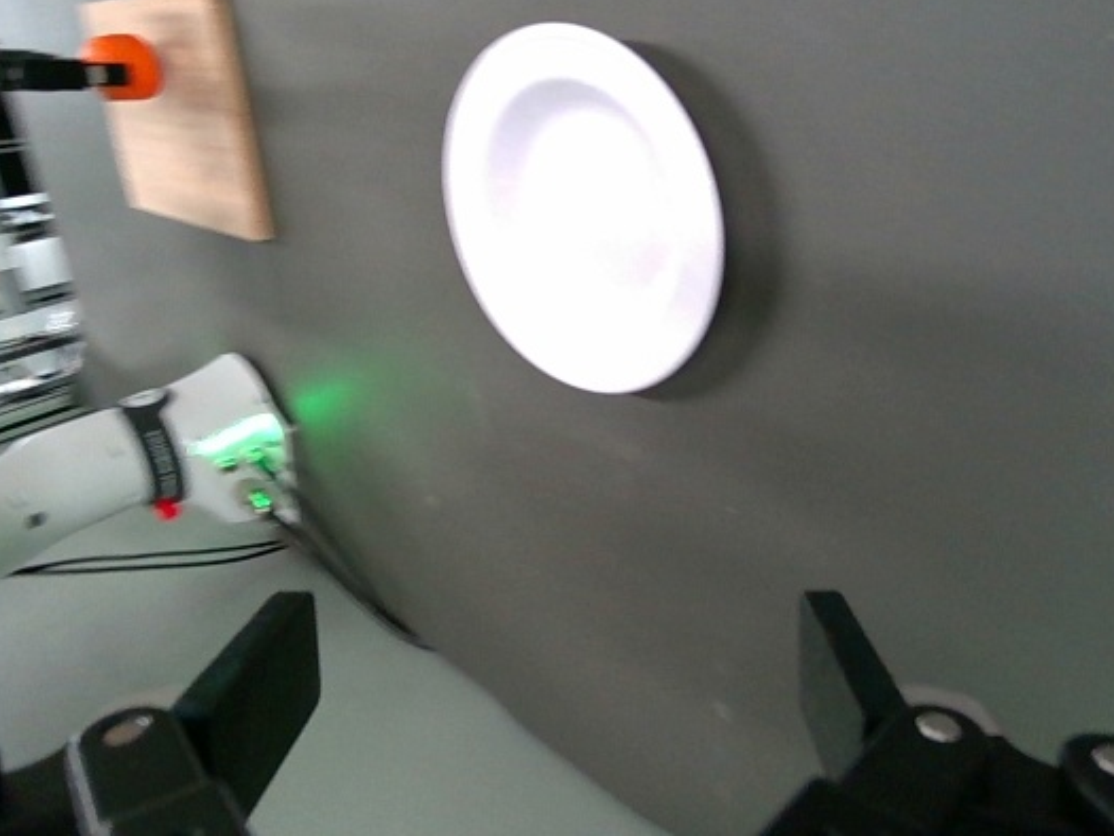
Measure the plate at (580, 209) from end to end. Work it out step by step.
Actual size ≈ 21.7 cm
Endpoints: (523, 27), (644, 390)
Apparent size = sqrt((644 - 523)^2 + (390 - 27)^2) = 383 px
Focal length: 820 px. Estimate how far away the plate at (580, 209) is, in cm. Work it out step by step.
Depth = focal length * actual size / apparent size = 820 * 21.7 / 383 = 46.5 cm
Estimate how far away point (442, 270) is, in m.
0.639
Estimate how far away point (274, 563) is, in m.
1.001
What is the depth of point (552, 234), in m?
0.528
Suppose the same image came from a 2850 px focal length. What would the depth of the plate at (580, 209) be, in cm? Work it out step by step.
Depth = focal length * actual size / apparent size = 2850 * 21.7 / 383 = 161.5 cm
